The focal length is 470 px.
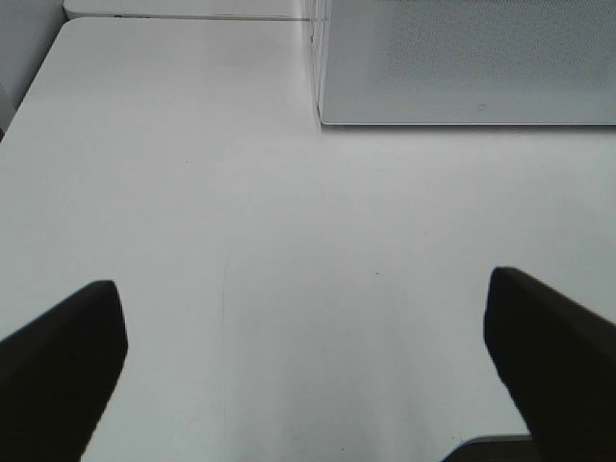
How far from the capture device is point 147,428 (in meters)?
0.342

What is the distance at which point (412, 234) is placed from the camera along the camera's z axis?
18.20 inches

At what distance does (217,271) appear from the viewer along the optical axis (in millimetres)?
427

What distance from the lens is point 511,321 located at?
0.360ft

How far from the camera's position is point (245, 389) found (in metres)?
0.362

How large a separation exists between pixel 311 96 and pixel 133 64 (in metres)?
0.237

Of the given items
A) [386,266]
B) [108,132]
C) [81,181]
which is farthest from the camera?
[108,132]

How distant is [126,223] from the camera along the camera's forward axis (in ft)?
1.498

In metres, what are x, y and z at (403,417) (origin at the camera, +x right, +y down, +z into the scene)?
(0.072, 0.154, 0.355)

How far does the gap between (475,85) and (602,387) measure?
474mm

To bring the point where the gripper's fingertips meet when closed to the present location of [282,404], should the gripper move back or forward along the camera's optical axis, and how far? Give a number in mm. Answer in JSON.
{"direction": "forward", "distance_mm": 236}

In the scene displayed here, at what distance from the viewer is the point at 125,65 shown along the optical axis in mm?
616

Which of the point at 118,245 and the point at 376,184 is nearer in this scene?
the point at 118,245

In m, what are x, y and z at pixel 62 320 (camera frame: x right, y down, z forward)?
(-0.049, 0.022, 0.096)

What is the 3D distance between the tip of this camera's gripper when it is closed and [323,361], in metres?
0.274

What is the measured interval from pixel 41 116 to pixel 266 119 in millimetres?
255

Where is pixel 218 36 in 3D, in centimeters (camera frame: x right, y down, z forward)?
(-12.3, -24.5, 67.1)

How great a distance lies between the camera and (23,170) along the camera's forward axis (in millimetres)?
494

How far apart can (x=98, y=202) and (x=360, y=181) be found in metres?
0.266

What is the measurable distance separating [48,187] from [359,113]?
1.092 ft

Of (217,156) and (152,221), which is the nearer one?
(152,221)

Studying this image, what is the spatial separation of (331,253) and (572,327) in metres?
0.358

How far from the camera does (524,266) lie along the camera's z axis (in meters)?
0.445

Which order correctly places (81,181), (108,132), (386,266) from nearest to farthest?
1. (386,266)
2. (81,181)
3. (108,132)

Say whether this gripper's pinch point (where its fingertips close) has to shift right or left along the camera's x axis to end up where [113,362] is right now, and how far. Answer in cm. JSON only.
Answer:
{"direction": "left", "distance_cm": 4.6}

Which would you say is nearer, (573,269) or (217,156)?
(573,269)

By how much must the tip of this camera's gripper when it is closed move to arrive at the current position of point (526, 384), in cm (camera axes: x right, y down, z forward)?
(4.8, 0.7, -1.6)
